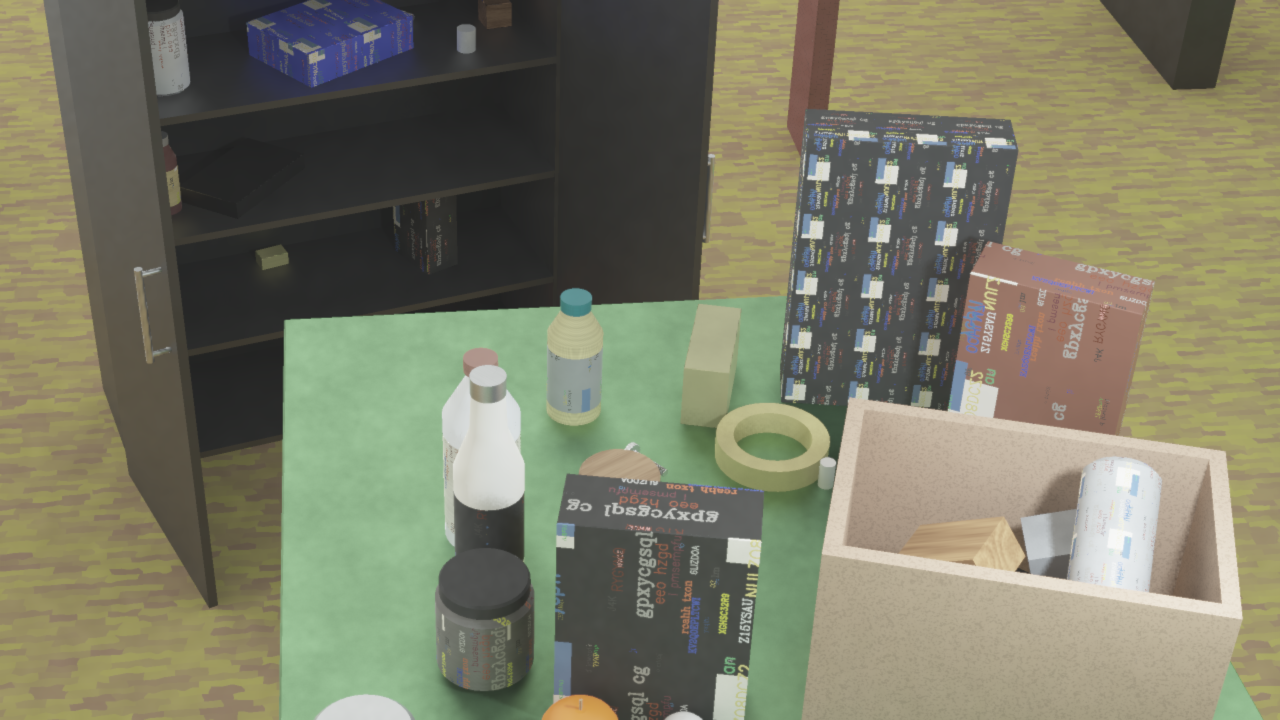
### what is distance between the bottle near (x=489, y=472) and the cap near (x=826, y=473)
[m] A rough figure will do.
0.4

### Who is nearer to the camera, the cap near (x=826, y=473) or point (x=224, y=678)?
cap near (x=826, y=473)

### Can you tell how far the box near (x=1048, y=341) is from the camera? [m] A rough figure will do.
1.7

